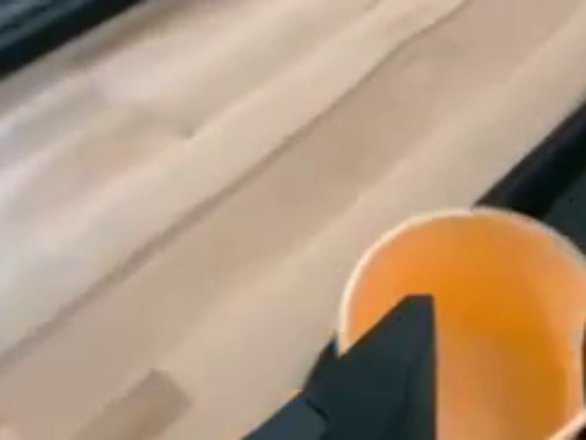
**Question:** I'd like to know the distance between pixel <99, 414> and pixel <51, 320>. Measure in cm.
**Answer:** Somewhere around 5.0 cm.

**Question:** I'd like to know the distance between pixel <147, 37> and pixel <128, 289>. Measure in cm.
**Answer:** Somewhere around 16.1 cm.

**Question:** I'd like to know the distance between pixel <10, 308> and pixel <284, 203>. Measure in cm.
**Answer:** Somewhere around 12.6 cm.

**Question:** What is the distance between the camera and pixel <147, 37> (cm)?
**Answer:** Looks like 45.5 cm.

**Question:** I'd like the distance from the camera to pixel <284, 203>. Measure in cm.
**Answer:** About 38.4 cm.

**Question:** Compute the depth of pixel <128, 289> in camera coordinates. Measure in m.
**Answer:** Roughly 0.364 m.

